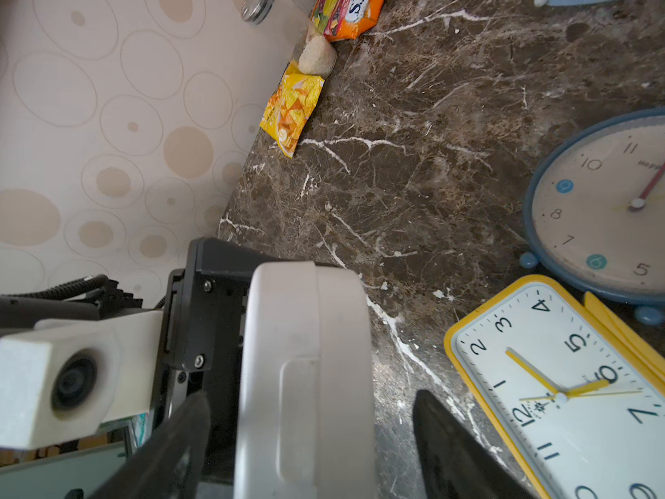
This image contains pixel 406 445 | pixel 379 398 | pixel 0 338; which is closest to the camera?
pixel 0 338

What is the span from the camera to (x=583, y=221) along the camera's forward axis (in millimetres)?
224

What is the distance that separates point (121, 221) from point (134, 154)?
138 mm

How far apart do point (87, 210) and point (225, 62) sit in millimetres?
396

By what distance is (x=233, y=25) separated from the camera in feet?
1.790

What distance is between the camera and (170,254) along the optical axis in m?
0.661

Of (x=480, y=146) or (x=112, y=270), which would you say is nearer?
(x=480, y=146)

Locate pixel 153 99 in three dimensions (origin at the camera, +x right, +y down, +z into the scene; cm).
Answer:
(-34.8, -27.1, 51.1)

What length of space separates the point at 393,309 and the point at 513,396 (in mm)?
131

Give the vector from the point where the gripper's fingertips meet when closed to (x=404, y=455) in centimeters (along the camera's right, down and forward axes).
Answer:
(8.0, 14.6, 19.9)

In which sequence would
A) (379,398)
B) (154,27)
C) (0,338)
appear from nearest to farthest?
(0,338), (379,398), (154,27)

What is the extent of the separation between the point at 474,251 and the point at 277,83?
58.2 cm

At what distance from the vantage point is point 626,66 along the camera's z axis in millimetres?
251

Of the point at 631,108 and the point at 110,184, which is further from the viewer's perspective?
the point at 110,184

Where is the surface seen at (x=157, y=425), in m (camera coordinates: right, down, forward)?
(-0.087, 0.081, 0.131)

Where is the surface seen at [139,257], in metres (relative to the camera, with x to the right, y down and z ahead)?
(-0.454, 0.018, 0.616)

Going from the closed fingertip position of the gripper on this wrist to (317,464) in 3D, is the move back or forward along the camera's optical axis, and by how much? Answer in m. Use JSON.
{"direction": "back", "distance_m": 0.023}

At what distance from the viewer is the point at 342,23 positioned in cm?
44.9

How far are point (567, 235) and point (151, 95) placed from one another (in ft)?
2.135

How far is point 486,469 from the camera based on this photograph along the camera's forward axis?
6.5 cm

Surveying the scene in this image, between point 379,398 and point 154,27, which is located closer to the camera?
point 379,398

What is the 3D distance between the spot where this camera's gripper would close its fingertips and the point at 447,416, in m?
0.042

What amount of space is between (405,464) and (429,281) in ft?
0.578

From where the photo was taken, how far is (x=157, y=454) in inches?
2.55

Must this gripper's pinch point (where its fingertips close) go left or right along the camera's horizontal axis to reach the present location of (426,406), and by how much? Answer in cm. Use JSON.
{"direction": "right", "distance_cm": 3.6}

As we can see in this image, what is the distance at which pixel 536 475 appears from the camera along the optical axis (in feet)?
0.672

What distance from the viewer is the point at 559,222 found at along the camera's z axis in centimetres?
23.2
